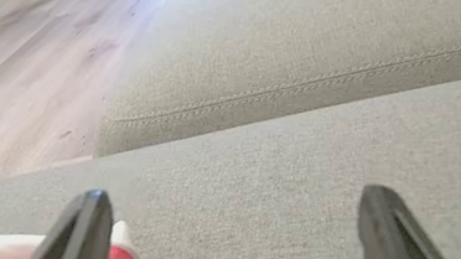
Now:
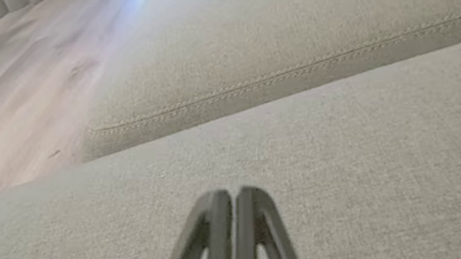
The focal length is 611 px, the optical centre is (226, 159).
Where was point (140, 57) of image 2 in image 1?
[166, 49]
